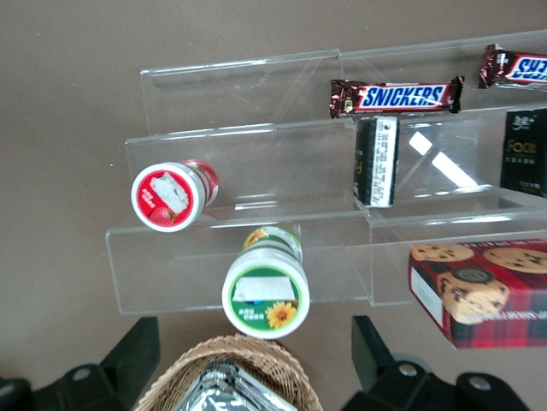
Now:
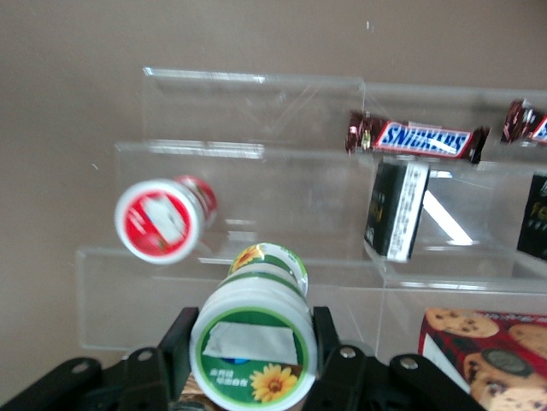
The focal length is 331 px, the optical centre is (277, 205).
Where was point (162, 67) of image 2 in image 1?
[157, 66]
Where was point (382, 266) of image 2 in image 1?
[367, 213]
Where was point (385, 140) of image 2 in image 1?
[365, 103]
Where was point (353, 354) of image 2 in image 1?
on the gripper
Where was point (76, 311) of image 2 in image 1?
[113, 294]
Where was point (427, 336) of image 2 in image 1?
[412, 268]
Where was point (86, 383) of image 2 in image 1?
on the gripper
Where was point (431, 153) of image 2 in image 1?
[410, 108]
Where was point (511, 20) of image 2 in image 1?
out of view
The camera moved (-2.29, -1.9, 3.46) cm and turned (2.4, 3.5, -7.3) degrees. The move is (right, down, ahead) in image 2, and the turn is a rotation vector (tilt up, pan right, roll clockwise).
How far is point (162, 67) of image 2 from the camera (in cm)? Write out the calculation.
In image 1: (157, 66)
Lens distortion: small
With the camera's turn undone = (157, 66) rotated by (-2.4, -3.5, 7.3) degrees = (154, 64)
Disparity in x = 154 - 162 = -8 px, too small to triangulate
Depth: about 36.5 cm
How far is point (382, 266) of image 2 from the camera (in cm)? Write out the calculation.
In image 1: (367, 213)
Lens distortion: small
With the camera's turn undone = (367, 213) rotated by (-2.4, -3.5, 7.3) degrees = (343, 237)
Disparity in x = 343 - 382 = -39 px
Pixels from centre = 343 - 277 = 66 px
Depth = (focal length * move right - pixels from centre * move ahead) / disparity = (331 * (-2.29) - 66 * 3.46) / (-39) = (-757.99 - 228.36) / (-39) = -986.35 / (-39) = 25.3 cm
